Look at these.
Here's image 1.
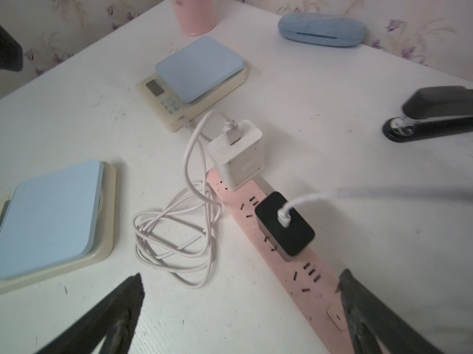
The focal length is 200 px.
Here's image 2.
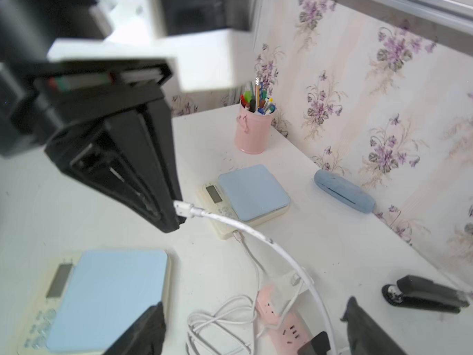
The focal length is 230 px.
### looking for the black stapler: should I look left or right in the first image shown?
right

